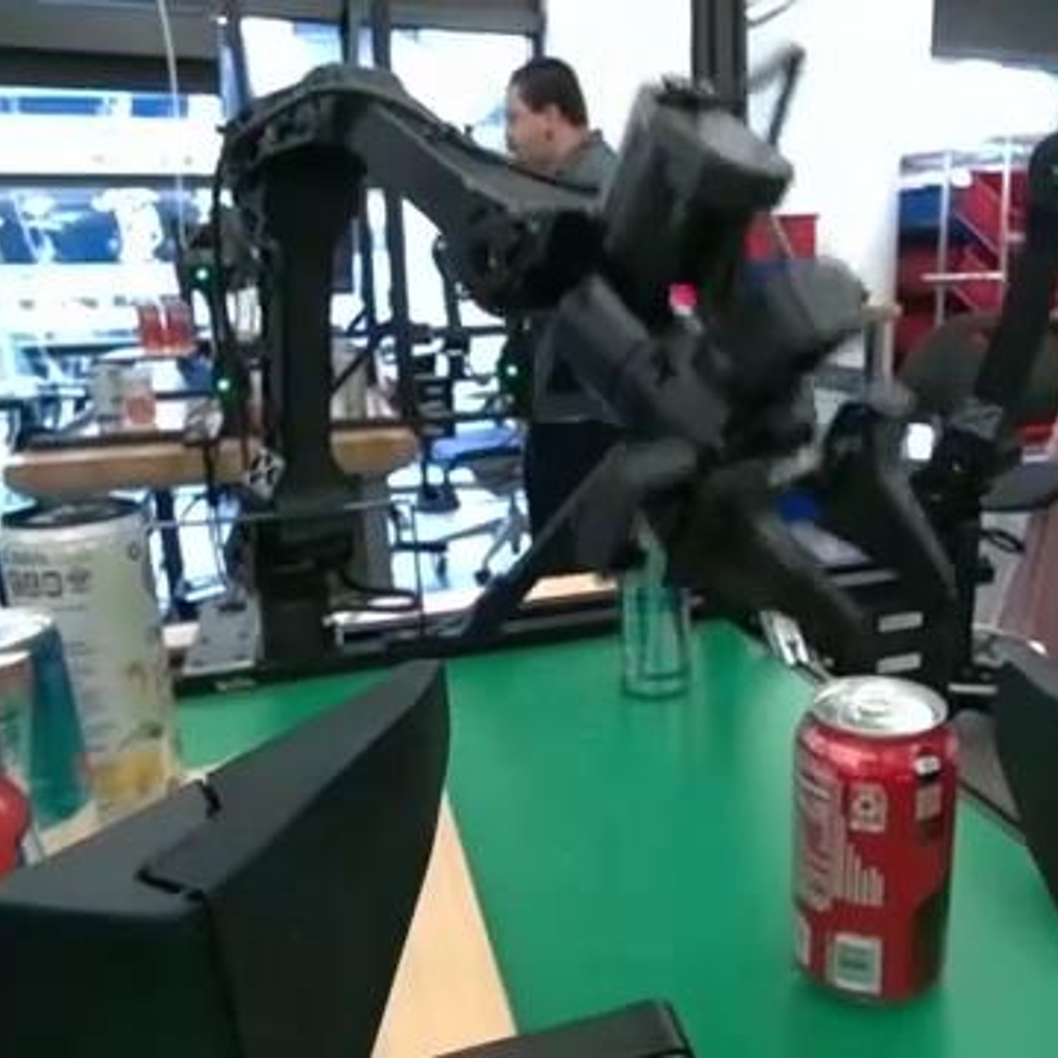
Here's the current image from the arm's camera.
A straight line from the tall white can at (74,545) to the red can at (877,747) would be 34 cm long.
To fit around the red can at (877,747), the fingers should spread 6 cm.
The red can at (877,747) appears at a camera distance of 37 cm.
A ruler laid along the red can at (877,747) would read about 13 cm.
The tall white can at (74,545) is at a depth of 40 cm.
